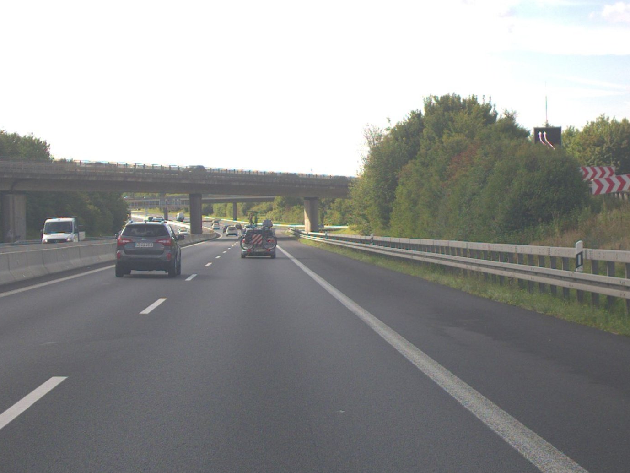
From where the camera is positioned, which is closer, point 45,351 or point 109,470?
point 109,470

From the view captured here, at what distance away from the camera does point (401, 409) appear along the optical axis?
1338 centimetres

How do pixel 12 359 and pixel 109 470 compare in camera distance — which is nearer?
pixel 109 470

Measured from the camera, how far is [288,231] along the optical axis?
258 ft

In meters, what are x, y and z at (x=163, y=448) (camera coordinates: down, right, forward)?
(1.47, -1.06, 10.95)

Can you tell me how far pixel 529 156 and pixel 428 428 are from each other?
51318mm

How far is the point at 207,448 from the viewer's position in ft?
35.8

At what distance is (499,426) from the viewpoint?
12189 mm

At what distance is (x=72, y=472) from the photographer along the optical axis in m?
9.69

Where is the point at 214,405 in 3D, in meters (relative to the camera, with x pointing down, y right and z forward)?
(1.44, -0.87, 13.49)

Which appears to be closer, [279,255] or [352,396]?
[352,396]

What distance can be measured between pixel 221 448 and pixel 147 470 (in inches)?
39.7

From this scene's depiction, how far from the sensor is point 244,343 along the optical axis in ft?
66.7

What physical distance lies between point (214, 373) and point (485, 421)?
454 cm

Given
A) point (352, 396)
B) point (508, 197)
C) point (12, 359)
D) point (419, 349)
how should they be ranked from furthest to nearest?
point (508, 197) → point (419, 349) → point (12, 359) → point (352, 396)

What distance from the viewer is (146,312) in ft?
89.5

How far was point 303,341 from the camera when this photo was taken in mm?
20948

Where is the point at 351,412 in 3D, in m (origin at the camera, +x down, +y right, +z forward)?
(1.44, 0.30, 12.98)

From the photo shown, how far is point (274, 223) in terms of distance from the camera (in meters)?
79.9

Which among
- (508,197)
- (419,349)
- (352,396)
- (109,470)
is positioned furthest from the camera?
(508,197)

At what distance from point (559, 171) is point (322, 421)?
1820 inches

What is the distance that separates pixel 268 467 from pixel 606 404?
4.71 m

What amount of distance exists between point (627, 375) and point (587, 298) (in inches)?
544
